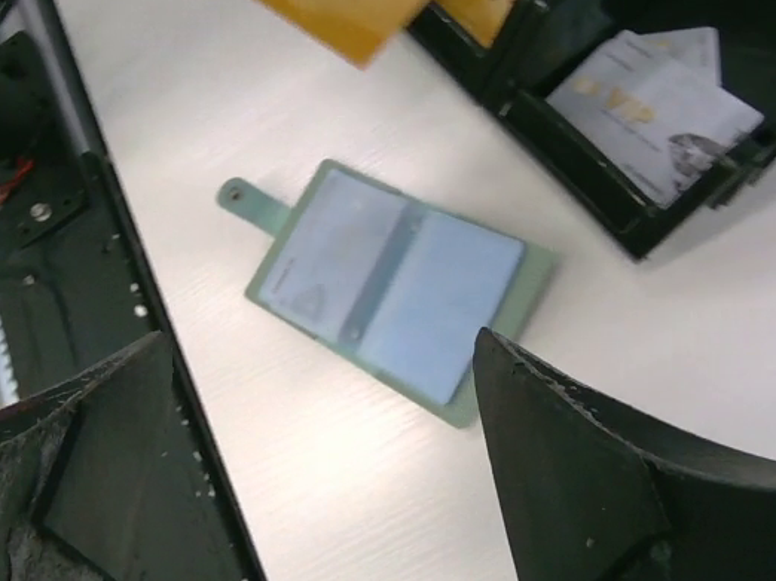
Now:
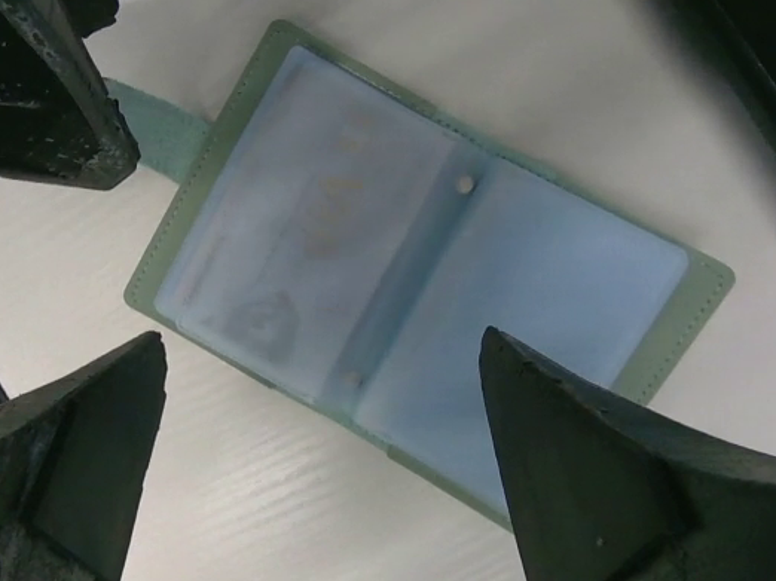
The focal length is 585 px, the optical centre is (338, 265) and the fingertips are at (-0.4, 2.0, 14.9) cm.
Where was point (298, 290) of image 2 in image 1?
[328, 283]
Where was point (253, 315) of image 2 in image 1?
[305, 297]
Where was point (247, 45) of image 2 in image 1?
[311, 171]
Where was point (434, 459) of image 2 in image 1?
[400, 375]
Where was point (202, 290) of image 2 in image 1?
[281, 286]
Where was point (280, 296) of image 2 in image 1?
[319, 286]
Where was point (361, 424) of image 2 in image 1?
[360, 358]
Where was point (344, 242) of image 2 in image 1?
[351, 256]
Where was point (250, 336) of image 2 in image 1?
[304, 309]
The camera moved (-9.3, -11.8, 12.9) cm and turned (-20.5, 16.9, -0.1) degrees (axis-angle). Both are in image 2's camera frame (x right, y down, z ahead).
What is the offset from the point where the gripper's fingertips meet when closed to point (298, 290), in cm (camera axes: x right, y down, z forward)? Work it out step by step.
In image 1: (328, 283)
Lens distortion: small
Without the rotation = (328, 283) rotated by (20.5, -16.9, 0.1) degrees = (142, 60)
Shift in y = 60 − 290 = -230 px
Pixels from centre = 60 − 265 = -205 px
Depth = (focal length × move down − pixels from centre × move ahead) / shift = (585 × (-11.8) − (-205) × 12.9) / (-230) = (-6903 − (-2644.5)) / (-230) = -4258.5 / (-230) = 18.5 cm
Right of the camera = (x − centre x) × depth / focal length = (298 − 338) × 18.5 / 585 = -1.3 cm
Down from the camera = (y − centre y) × depth / focal length = (290 − 265) × 18.5 / 585 = 0.8 cm
Offset = (right, down, depth) − fingertips = (-1.3, 0.8, 18.5) − (-0.4, 2.0, 14.9) = (-0.9, -1.2, 3.6) cm
Is that point where the fingertips would close? no
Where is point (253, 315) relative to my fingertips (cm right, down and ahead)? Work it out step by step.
In image 1: (305, 297)
Lens distortion: small
Without the rotation = (305, 297) rotated by (20.5, -16.9, 0.1) degrees = (116, 75)
Shift in y = 75 − 315 = -240 px
Pixels from centre = 75 − 265 = -190 px
Depth = (focal length × move down − pixels from centre × move ahead) / shift = (585 × (-11.8) − (-190) × 12.9) / (-240) = (-6903 − (-2451)) / (-240) = -4452 / (-240) = 18.6 cm
Right of the camera = (x − centre x) × depth / focal length = (253 − 338) × 18.6 / 585 = -2.7 cm
Down from the camera = (y − centre y) × depth / focal length = (315 − 265) × 18.6 / 585 = 1.6 cm
Offset = (right, down, depth) − fingertips = (-2.7, 1.6, 18.6) − (-0.4, 2.0, 14.9) = (-2.3, -0.4, 3.7) cm
Is that point where the fingertips would close? no
